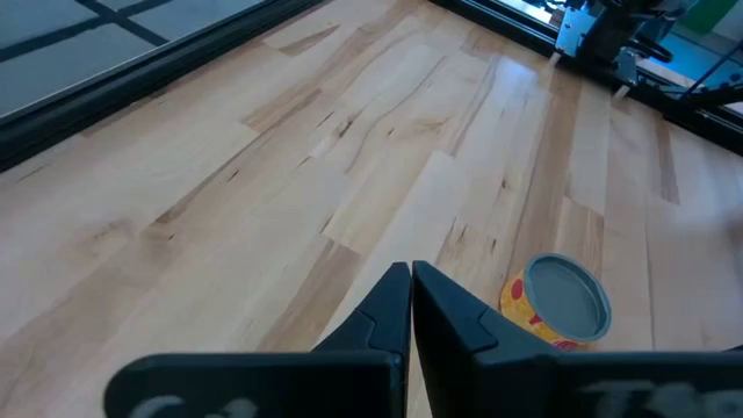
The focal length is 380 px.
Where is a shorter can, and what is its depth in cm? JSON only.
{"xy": [555, 305], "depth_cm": 25.0}
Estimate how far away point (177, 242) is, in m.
0.239
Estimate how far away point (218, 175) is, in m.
0.279
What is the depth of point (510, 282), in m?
0.269
